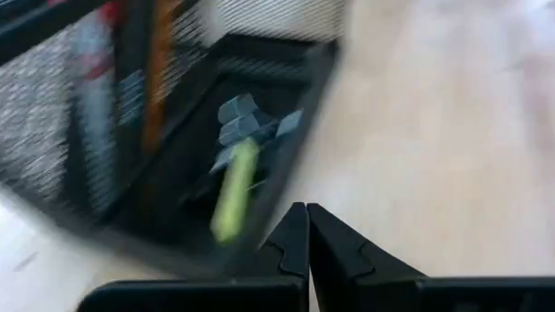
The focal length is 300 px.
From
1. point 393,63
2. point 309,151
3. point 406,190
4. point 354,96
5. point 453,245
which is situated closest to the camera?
point 453,245

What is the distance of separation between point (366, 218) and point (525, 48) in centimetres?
21.3

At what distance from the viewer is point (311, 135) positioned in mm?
183

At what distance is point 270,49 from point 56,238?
195mm

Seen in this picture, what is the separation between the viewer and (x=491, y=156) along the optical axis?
0.163 meters

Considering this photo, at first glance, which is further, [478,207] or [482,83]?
[482,83]

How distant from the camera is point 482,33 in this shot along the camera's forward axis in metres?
0.255

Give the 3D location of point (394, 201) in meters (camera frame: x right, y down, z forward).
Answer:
(0.059, 0.023, 0.148)

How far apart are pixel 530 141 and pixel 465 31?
136 millimetres

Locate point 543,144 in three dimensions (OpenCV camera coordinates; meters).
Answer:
(0.151, -0.007, 0.167)

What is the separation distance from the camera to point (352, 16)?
29.0 centimetres

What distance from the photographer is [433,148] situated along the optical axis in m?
0.170

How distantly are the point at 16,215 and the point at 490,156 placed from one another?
0.261 m

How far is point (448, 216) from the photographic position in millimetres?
141

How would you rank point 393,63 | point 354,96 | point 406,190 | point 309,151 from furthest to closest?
point 393,63 > point 354,96 > point 309,151 > point 406,190

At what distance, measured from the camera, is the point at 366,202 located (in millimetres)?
149

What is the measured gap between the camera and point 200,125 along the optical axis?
0.636 ft

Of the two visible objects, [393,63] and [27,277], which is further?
[393,63]

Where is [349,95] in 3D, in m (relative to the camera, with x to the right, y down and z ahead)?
(0.051, -0.042, 0.208)

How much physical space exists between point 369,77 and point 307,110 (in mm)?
62

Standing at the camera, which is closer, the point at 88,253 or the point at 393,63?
the point at 88,253

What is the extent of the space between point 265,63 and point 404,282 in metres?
0.217

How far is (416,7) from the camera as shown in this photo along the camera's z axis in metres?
0.297
